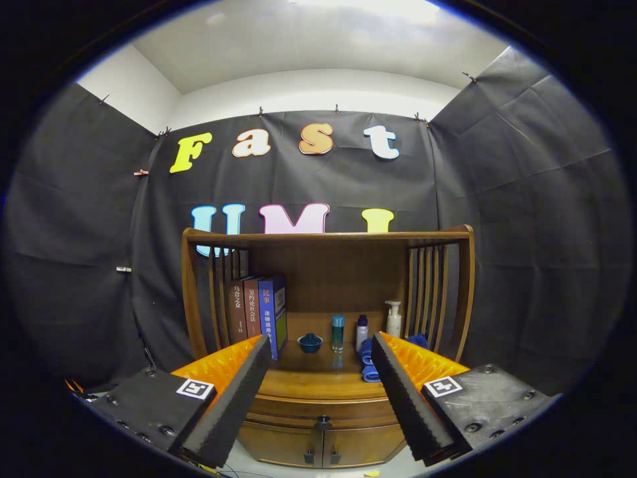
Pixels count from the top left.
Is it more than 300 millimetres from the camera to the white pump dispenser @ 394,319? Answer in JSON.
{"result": true}
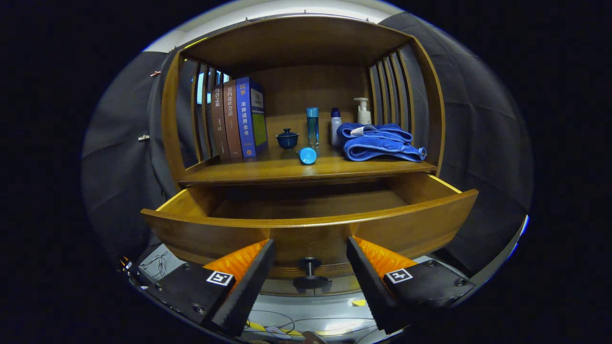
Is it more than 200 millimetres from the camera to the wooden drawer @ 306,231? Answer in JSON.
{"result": false}
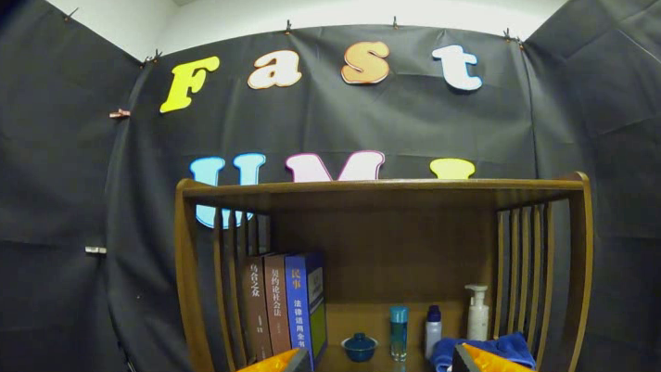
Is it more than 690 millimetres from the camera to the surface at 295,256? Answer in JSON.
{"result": false}
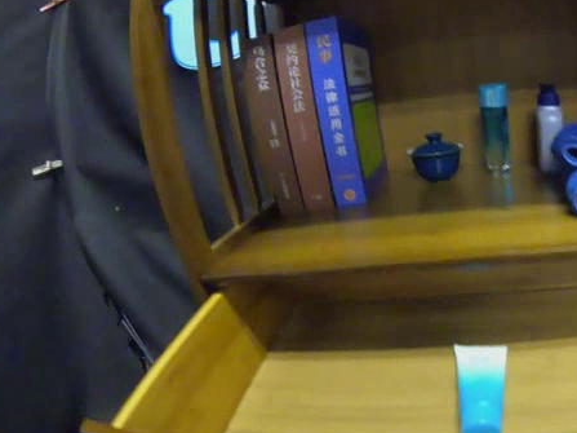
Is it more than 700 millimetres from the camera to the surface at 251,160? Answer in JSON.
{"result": false}
